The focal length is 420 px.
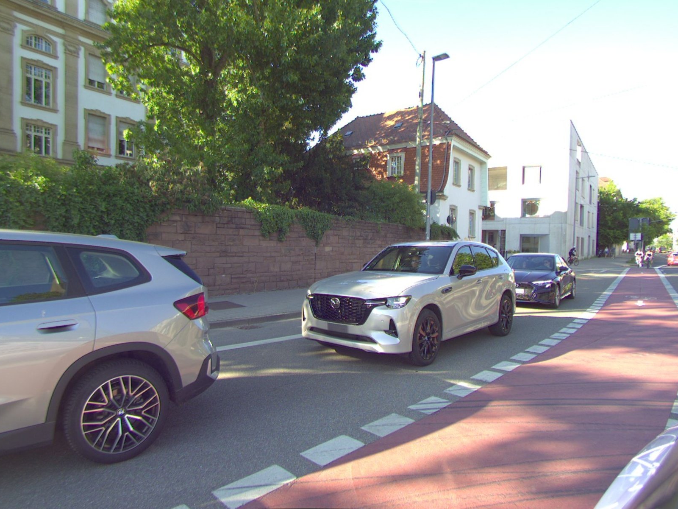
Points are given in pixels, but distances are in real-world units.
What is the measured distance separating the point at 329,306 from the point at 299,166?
1336 centimetres

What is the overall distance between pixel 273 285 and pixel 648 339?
9034 millimetres

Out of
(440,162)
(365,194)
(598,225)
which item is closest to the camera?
(365,194)

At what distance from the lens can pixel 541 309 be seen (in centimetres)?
1089

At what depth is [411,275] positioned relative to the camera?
5.97 metres

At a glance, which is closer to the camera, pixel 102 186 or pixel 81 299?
pixel 81 299

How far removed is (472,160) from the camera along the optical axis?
3051cm

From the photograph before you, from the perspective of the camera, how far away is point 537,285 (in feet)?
36.4

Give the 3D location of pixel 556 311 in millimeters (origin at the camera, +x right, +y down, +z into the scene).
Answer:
(5239, 1316, 10625)

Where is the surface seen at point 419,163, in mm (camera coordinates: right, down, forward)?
(4470, -4904, 24007)

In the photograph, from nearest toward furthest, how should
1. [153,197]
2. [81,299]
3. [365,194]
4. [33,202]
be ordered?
[81,299] → [33,202] → [153,197] → [365,194]

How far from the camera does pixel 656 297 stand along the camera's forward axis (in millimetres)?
13453

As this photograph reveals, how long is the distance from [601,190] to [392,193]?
67510 mm

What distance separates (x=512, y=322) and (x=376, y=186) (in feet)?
44.5

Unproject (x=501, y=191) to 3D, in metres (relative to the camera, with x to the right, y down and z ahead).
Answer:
(17.29, -6.50, 46.21)

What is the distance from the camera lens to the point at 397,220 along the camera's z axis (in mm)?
19716

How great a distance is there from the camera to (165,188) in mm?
10376

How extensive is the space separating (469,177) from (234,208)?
22.4 meters

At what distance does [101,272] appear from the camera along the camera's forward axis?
129 inches

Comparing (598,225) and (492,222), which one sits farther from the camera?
(598,225)

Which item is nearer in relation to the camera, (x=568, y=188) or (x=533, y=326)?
(x=533, y=326)

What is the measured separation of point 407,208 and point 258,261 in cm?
958

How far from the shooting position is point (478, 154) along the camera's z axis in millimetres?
30547
